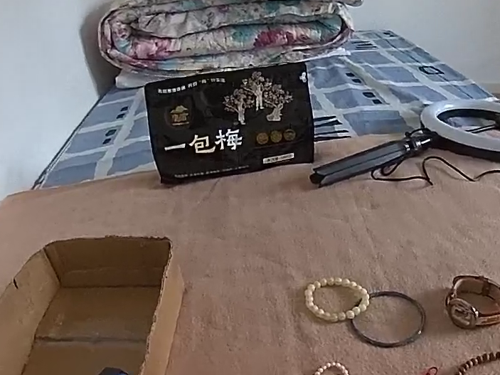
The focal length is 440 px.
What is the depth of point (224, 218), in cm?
55.3
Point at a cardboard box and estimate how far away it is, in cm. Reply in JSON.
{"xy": [87, 307], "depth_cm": 42.4}
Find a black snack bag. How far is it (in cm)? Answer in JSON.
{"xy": [213, 124], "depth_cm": 59.9}
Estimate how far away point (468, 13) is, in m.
1.605
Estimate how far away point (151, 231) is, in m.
0.538
